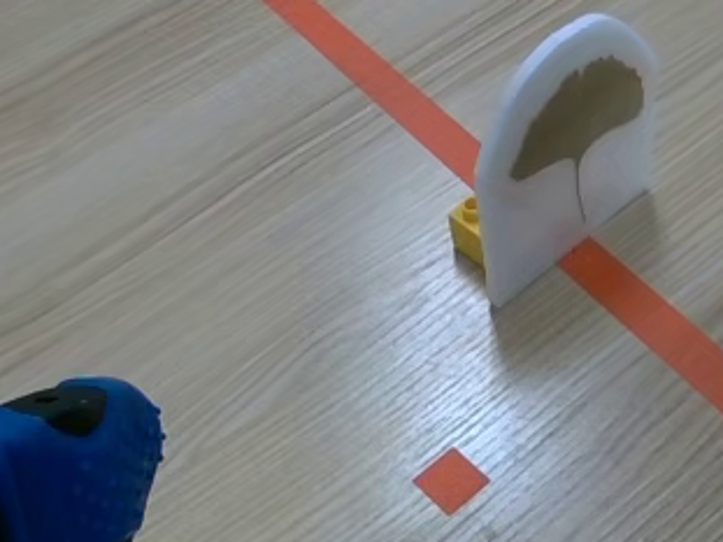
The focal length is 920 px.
Not the pixel distance, the real one: how far is the spot at pixel (673, 177) from the spot at pixel (361, 191)? Report lengths in metres.
0.132 metres.
Is the separation between the spot at pixel (361, 191) and the camera under 0.5 metres? Write 1 for yes and 0 for no.
1
1 metre: is the spot at pixel (117, 10) farther than that from the camera? Write 1 for yes and 0 for no.
0
does the spot at pixel (559, 166) sit further than 0.7 metres away from the lens
Write 1 for yes and 0 for no.
0
If you stretched a string from the spot at pixel (361, 271) straight to the spot at pixel (559, 166), how long would it be? Report lengths in metres.
0.095 metres.
Camera distance of the spot at pixel (673, 177)? Report lengths in metres.
0.377 metres.
Estimate how far from the lens the spot at pixel (361, 271) is. Report lengths in metres.
0.380 metres.
Estimate how far from the lens the spot at pixel (577, 208) is. Report lengths in metres.
0.352 metres.
